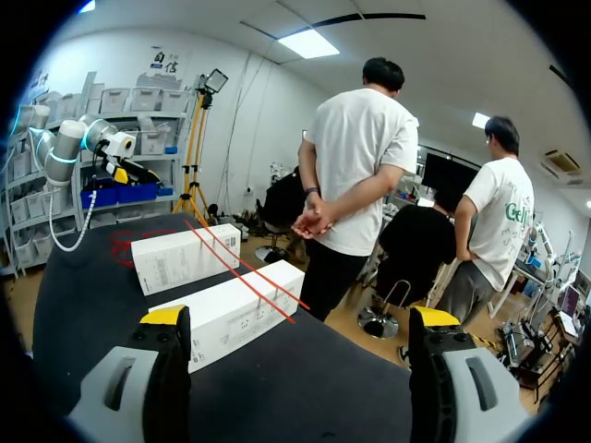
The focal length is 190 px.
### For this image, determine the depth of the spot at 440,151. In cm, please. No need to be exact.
Estimated at 405 cm.

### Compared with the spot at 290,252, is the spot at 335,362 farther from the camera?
No

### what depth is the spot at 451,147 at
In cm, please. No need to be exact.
374 cm.

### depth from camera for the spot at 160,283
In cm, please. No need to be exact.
Approximately 34 cm.

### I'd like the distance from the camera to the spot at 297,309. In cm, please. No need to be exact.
It's about 41 cm away.

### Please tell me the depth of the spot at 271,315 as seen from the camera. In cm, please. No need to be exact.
The camera is 32 cm from the spot at 271,315.

